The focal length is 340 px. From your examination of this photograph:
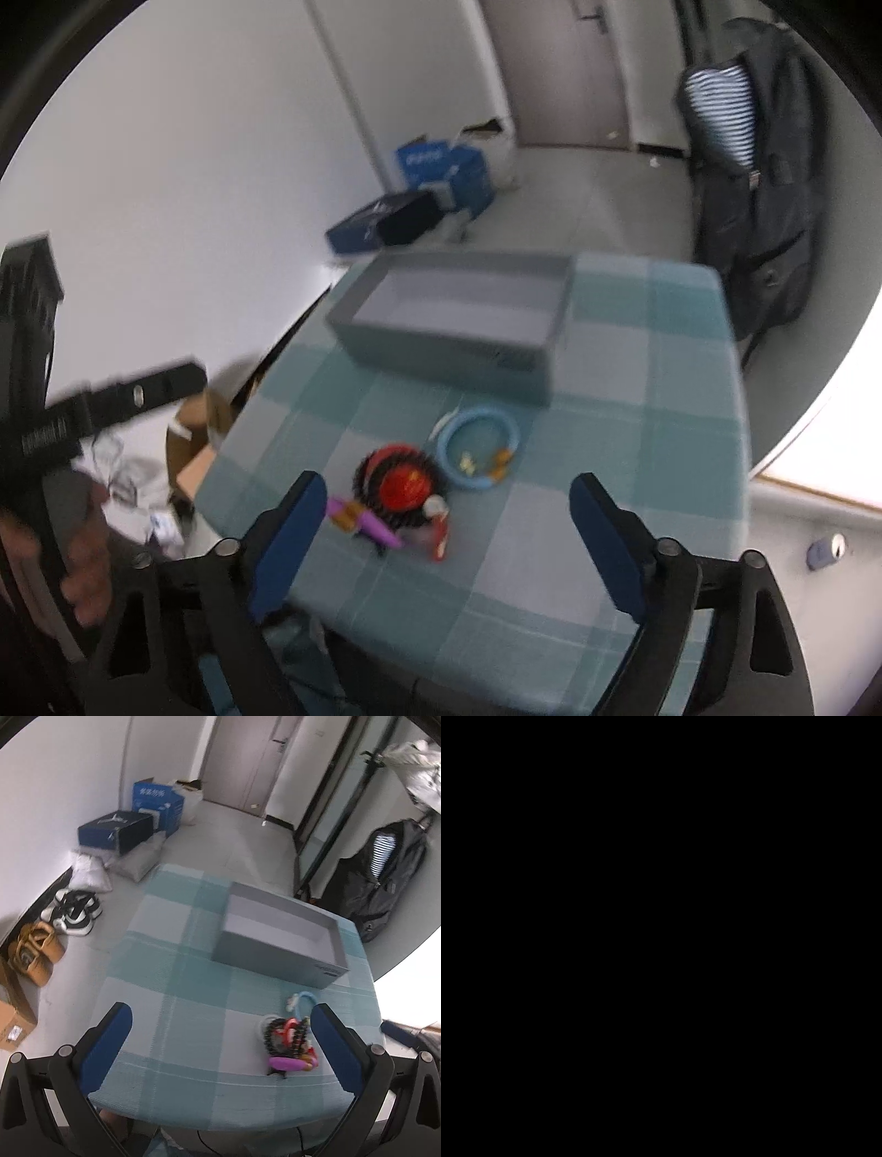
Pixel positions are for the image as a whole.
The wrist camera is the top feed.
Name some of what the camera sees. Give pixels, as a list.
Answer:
- ring bracelet (478,447)

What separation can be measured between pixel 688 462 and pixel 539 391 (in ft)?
0.369

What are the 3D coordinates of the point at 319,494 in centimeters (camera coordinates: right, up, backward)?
(-4.2, -3.6, -9.8)

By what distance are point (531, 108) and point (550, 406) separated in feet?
8.120

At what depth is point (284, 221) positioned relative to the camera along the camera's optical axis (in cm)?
91.9

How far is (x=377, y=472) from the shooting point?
19.6 centimetres

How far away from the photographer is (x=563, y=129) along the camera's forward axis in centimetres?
176.0

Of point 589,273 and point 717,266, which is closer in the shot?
point 589,273

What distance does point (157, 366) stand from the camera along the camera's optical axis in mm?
686

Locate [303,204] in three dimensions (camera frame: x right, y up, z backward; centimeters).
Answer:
(-49.4, 60.0, -95.5)

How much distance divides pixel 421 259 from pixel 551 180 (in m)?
1.591

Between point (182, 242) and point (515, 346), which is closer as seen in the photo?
point (515, 346)

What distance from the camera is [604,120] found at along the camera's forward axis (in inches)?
61.45

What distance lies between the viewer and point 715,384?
0.196 meters

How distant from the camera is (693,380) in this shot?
204 mm

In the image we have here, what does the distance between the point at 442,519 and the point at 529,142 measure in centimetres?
259.3

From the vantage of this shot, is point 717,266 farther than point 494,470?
Yes

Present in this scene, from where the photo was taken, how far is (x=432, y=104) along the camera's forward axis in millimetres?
1295
